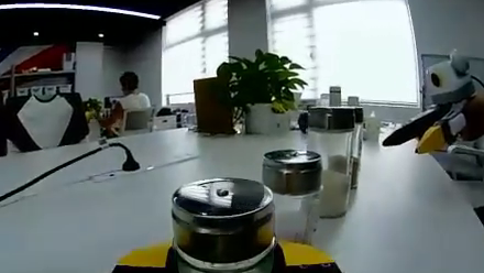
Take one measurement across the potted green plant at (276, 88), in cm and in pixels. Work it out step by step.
True span ≈ 34.1 cm
Edge pixels: (227, 100), (304, 82)
Span in pixels = √((304 − 227)² + (100 − 82)²) = 79 px
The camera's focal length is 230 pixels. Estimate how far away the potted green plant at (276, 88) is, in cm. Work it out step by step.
Distance = focal length × true span ÷ span in pixels = 230 × 34.1 ÷ 79 = 99.3 cm
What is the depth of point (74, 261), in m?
0.150
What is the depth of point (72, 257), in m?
0.155
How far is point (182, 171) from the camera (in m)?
0.445
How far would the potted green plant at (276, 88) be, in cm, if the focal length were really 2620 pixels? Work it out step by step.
Distance = focal length × true span ÷ span in pixels = 2620 × 34.1 ÷ 79 = 1130.9 cm
